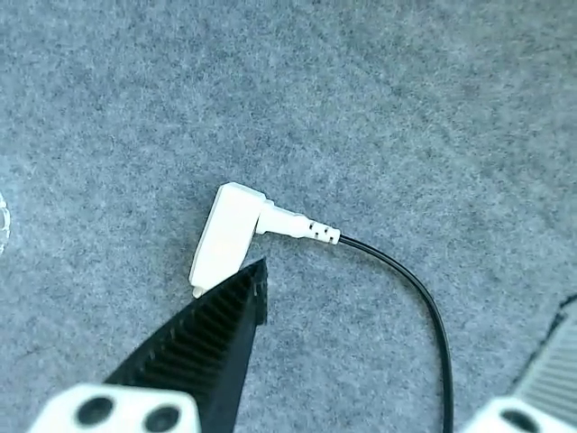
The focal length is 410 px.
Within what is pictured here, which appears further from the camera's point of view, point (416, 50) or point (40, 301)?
point (40, 301)

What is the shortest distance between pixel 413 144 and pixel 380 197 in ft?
0.094

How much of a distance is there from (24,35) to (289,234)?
0.548 feet

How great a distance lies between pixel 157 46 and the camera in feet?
0.653

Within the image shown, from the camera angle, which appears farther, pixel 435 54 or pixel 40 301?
pixel 40 301

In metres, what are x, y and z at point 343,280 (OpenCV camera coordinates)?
(0.026, 0.030, 0.199)

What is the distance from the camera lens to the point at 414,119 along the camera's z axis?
191 mm

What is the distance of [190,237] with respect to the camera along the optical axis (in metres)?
0.205

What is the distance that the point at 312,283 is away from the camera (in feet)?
0.658

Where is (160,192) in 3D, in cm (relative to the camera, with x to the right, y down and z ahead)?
(-6.5, -1.3, 20.4)

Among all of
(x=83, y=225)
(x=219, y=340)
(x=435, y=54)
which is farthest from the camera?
(x=83, y=225)

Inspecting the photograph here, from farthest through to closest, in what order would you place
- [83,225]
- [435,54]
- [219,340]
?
1. [83,225]
2. [435,54]
3. [219,340]

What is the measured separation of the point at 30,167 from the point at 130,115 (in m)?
0.059

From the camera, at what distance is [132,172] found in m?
0.204

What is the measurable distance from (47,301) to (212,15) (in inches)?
6.57

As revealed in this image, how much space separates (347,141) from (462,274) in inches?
3.29

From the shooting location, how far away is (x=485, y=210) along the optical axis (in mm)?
191

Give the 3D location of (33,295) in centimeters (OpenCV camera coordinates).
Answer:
(-13.3, 4.0, 21.3)

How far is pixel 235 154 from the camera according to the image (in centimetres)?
20.0

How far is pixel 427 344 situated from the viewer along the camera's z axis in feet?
0.649

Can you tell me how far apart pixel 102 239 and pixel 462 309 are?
18.1 cm

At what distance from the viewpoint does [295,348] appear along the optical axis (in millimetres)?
204
